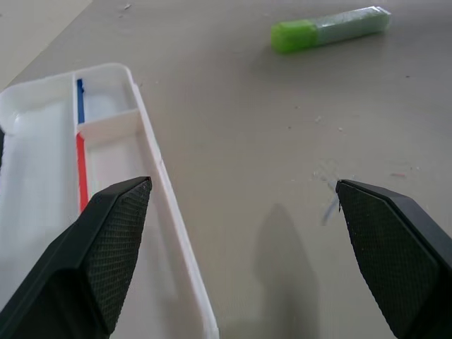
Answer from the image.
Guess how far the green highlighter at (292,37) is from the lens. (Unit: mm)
206
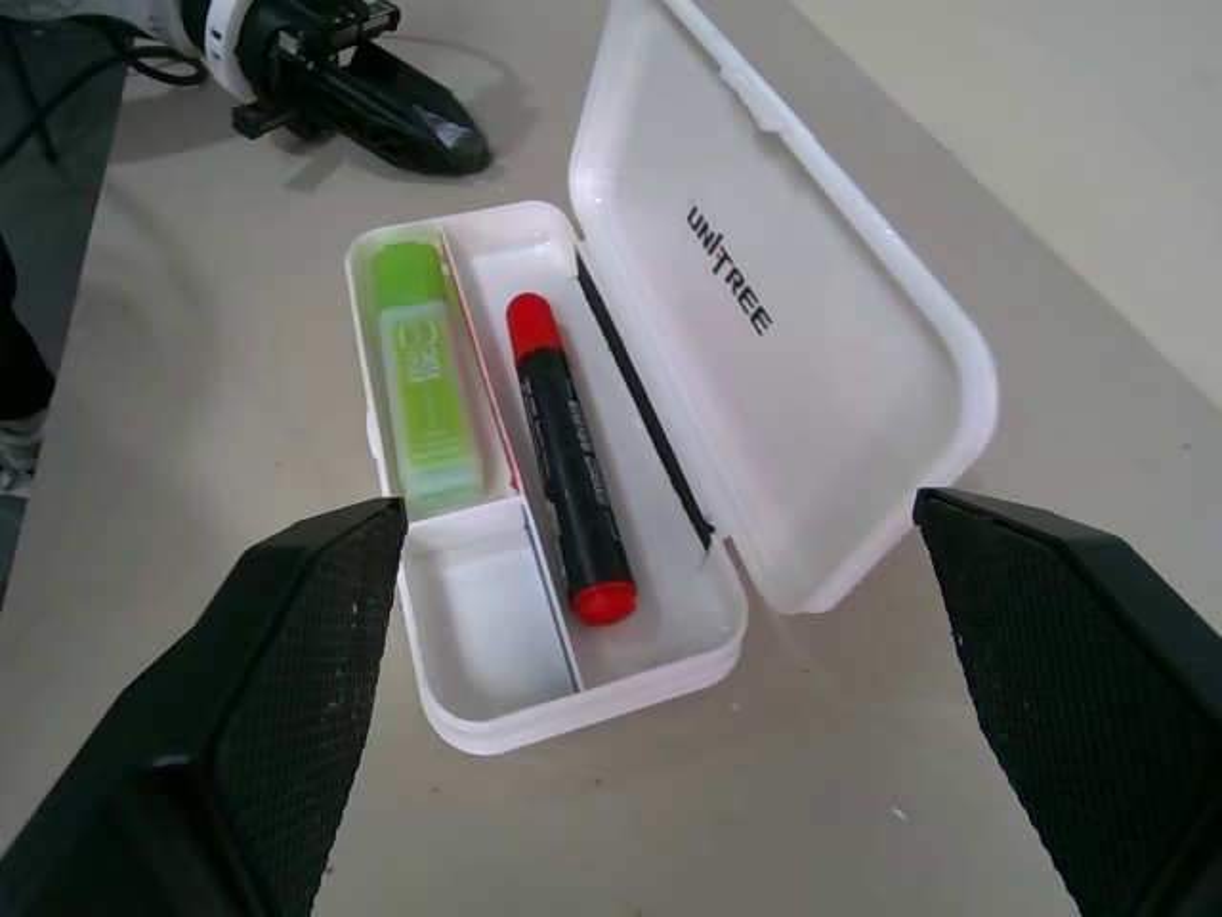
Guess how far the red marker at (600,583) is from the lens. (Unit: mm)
193
